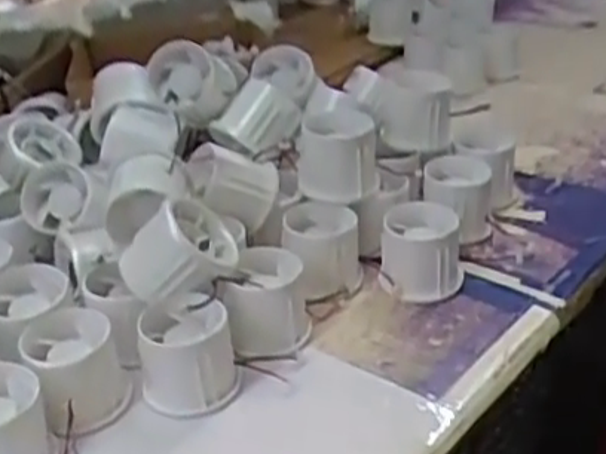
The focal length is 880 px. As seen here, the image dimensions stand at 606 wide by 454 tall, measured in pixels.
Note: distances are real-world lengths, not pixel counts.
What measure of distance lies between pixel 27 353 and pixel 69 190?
138 mm

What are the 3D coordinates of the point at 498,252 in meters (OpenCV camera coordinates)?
(0.143, 0.019, 0.636)

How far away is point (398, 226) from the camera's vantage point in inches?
23.30

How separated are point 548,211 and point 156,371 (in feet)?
1.151

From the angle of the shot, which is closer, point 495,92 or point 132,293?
point 132,293

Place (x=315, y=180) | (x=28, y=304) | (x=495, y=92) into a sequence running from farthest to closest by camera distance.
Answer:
(x=495, y=92)
(x=315, y=180)
(x=28, y=304)

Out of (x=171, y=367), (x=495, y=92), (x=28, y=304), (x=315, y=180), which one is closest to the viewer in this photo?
(x=171, y=367)

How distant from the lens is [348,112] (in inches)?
25.16

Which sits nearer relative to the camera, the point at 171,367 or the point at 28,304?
the point at 171,367

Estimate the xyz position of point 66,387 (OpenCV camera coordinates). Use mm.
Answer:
(-130, 89, 492)

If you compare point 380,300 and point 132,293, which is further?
point 380,300

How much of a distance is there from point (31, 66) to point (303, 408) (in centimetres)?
53.1

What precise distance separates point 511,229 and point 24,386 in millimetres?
375

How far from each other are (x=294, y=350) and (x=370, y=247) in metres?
0.117

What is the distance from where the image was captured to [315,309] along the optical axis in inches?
23.02

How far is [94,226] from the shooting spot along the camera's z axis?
582 millimetres

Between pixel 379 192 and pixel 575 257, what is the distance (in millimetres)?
154

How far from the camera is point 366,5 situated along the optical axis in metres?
1.078

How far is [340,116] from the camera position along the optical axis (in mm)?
643

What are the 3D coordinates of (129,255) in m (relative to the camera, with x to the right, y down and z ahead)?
(-0.104, 0.017, 0.536)

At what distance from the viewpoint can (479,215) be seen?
683 millimetres

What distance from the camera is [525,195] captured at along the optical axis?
28.46 inches

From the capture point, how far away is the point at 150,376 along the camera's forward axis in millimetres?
513
